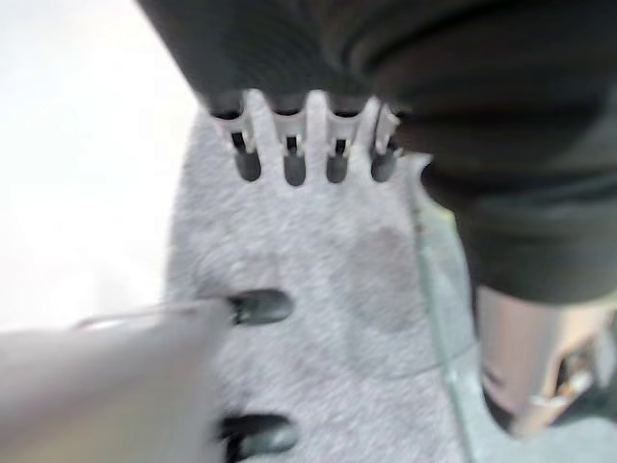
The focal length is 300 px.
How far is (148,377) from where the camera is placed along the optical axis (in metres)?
0.166

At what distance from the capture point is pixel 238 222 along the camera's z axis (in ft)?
2.090

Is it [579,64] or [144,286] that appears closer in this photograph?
[579,64]

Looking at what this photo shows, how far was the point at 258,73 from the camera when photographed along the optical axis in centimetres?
7.3

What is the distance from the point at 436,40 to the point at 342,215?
640 mm

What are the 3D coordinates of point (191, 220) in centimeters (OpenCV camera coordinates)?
(-25.7, -6.0, 62.3)

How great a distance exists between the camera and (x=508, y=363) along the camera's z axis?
0.066 meters

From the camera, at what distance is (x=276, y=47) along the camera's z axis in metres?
0.062

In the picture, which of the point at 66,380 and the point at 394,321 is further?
the point at 394,321

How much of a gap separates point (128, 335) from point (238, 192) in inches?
18.26

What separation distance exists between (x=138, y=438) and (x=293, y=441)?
0.559m

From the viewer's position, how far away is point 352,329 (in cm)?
65.4

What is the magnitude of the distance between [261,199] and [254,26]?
60.7 centimetres

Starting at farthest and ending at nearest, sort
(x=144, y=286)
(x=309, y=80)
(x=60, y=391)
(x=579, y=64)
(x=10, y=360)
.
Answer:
(x=144, y=286)
(x=10, y=360)
(x=60, y=391)
(x=309, y=80)
(x=579, y=64)

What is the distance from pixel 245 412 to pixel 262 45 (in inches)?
26.12

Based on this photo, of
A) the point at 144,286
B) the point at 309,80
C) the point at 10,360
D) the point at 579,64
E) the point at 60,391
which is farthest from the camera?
the point at 144,286

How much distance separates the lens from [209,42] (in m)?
0.060

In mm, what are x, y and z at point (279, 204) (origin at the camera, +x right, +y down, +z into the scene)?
(-80, -97, 654)

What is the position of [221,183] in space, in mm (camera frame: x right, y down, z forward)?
(-201, -140, 639)

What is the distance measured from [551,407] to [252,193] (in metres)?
0.630

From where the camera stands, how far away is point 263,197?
25.60 inches

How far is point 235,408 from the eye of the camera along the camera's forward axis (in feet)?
1.970
